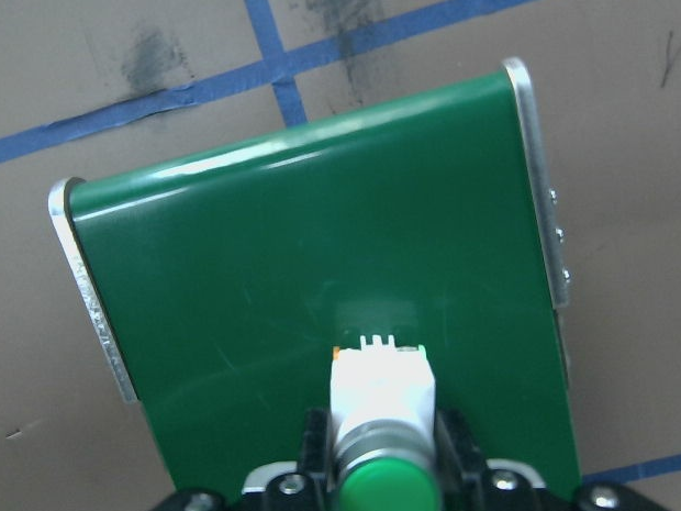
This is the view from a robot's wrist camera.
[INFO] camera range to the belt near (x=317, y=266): 17 cm
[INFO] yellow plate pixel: yellow plate not visible
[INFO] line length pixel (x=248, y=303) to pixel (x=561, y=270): 11 cm
